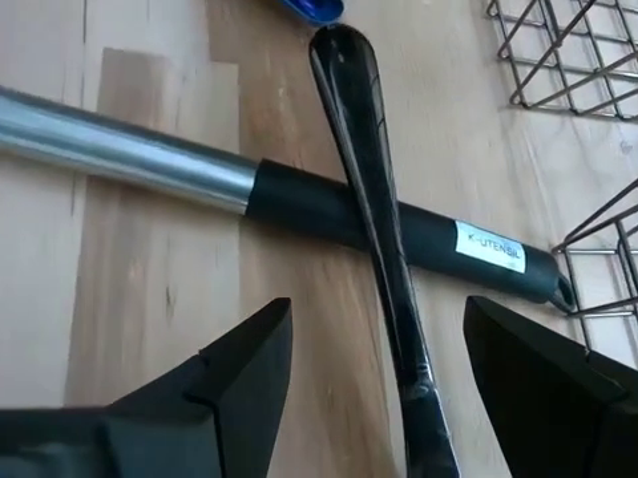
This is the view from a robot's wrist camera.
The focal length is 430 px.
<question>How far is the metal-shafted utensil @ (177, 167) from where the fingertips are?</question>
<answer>0.063 m</answer>
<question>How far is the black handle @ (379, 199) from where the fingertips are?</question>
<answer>0.029 m</answer>
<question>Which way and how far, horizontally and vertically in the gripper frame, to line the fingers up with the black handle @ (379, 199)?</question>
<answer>left by 0.001 m / up by 0.025 m</answer>
